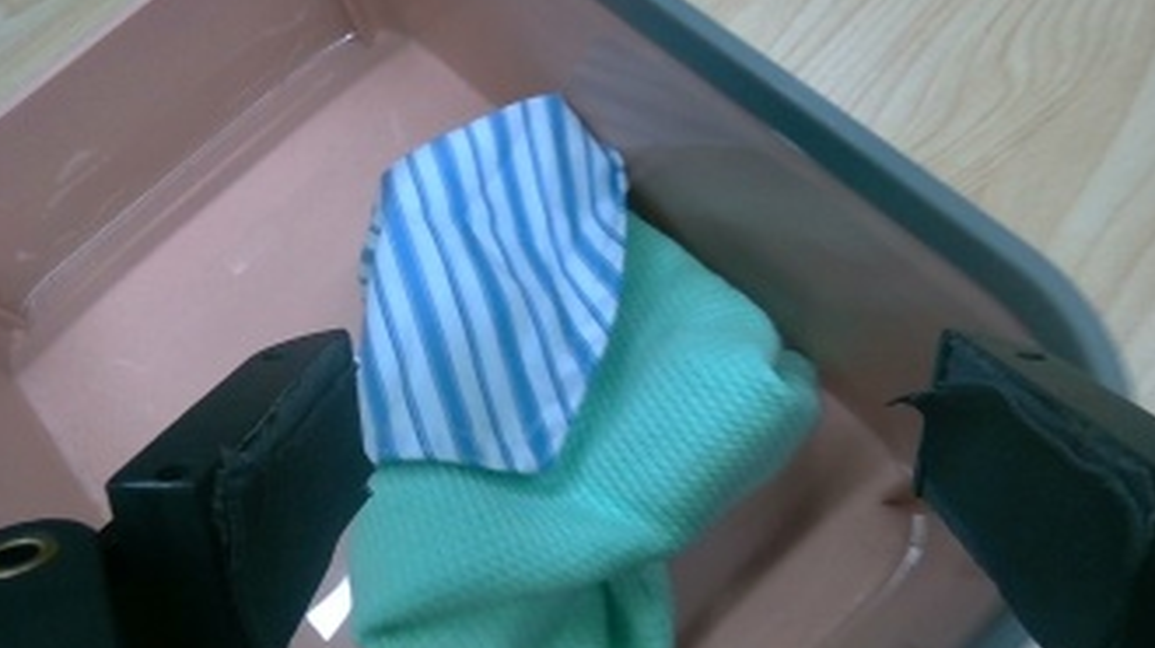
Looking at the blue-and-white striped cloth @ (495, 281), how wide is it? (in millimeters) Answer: 58 millimeters
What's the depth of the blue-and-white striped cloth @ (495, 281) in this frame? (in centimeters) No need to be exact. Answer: 17 centimeters
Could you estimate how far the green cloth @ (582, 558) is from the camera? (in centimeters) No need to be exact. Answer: 15 centimeters
